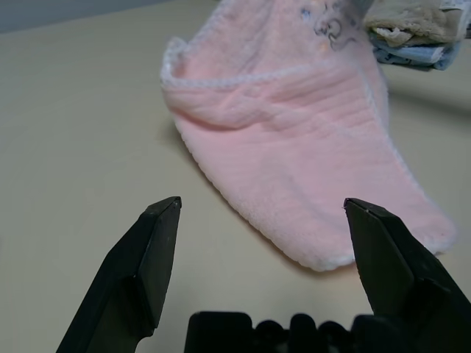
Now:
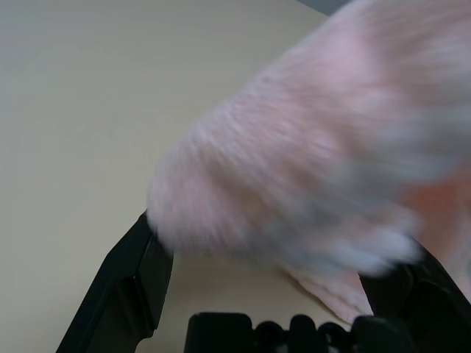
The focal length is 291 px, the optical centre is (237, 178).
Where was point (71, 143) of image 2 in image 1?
[87, 135]
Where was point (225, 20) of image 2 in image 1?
[165, 31]
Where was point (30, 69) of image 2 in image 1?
[33, 103]
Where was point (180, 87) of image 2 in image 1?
[148, 84]
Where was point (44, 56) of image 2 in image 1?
[38, 93]
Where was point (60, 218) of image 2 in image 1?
[101, 171]
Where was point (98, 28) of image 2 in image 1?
[68, 64]
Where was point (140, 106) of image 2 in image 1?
[124, 102]
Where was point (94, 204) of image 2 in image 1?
[119, 160]
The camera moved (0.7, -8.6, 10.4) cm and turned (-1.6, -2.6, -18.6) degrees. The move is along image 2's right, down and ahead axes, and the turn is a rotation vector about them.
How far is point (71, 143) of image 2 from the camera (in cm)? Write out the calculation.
In image 1: (87, 135)
Lens distortion: small
With the camera's turn undone = (87, 135) rotated by (1.6, 2.6, 18.6) degrees = (125, 85)
Shift in y = 85 - 143 = -58 px
Pixels from centre = 85 - 178 = -93 px
Depth = (focal length * move down - pixels from centre * move ahead) / shift = (291 * (-8.6) - (-93) * 10.4) / (-58) = (-2502.6 - (-967.2)) / (-58) = -1535.4 / (-58) = 26.5 cm
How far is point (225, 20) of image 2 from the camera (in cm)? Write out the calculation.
In image 1: (165, 31)
Lens distortion: small
With the camera's turn undone = (165, 31) rotated by (1.6, 2.6, 18.6) degrees = (230, 8)
Shift in y = 8 - 20 = -12 px
Pixels from centre = 8 - 178 = -170 px
Depth = (focal length * move down - pixels from centre * move ahead) / shift = (291 * (-8.6) - (-170) * 10.4) / (-12) = (-2502.6 - (-1768)) / (-12) = -734.6 / (-12) = 61.2 cm
